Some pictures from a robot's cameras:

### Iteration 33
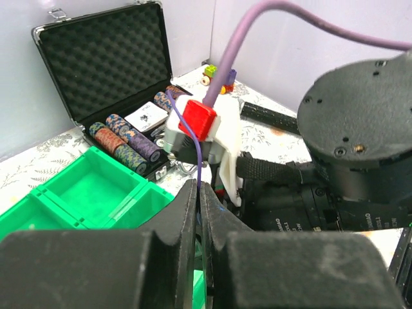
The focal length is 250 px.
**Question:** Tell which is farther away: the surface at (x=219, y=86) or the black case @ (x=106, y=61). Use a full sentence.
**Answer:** Of the surface at (x=219, y=86) and the black case @ (x=106, y=61), the one with the larger depth is the black case @ (x=106, y=61).

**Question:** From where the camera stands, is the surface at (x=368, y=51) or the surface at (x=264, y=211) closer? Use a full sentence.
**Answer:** When the surface at (x=368, y=51) and the surface at (x=264, y=211) are compared by distance to the camera, the closer is the surface at (x=264, y=211).


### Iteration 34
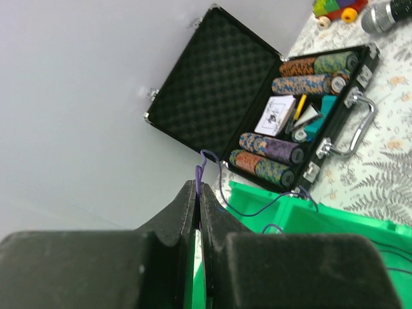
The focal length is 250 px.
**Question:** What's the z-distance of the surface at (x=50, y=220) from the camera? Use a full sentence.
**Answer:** Along the camera's viewing axis, the surface at (x=50, y=220) is 531 mm out.

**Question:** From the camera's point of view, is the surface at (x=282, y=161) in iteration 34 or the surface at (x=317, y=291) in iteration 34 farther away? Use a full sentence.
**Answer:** In terms of distance to the camera, between the surface at (x=317, y=291) in iteration 34 and the surface at (x=282, y=161) in iteration 34 the larger belongs to the surface at (x=282, y=161) in iteration 34.

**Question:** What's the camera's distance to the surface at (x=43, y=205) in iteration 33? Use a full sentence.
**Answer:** By my estimate, the surface at (x=43, y=205) in iteration 33 is 401 mm from the camera.

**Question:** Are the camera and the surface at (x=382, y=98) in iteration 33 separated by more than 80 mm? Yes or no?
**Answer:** Yes.

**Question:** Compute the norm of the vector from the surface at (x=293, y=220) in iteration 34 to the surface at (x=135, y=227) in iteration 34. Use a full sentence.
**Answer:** From the surface at (x=293, y=220) in iteration 34 to the surface at (x=135, y=227) in iteration 34 it is 403 mm.

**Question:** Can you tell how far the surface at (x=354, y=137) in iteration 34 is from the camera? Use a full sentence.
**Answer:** Seen from the camera, the surface at (x=354, y=137) in iteration 34 lies at a depth of 390 mm.

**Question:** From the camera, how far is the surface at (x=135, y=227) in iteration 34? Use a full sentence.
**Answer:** Along the camera's viewing axis, the surface at (x=135, y=227) in iteration 34 is 612 mm out.

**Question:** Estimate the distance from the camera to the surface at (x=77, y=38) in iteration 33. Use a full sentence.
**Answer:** The z-distance from the camera to the surface at (x=77, y=38) in iteration 33 is 501 mm.

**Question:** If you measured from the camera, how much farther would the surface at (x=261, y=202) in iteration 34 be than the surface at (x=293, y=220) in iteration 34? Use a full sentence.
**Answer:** The additional distance from the camera to the surface at (x=261, y=202) in iteration 34, beyond the surface at (x=293, y=220) in iteration 34, is 130 mm.

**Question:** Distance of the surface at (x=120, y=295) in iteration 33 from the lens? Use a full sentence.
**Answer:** The distance from the camera to the surface at (x=120, y=295) in iteration 33 comes out to 29 mm.

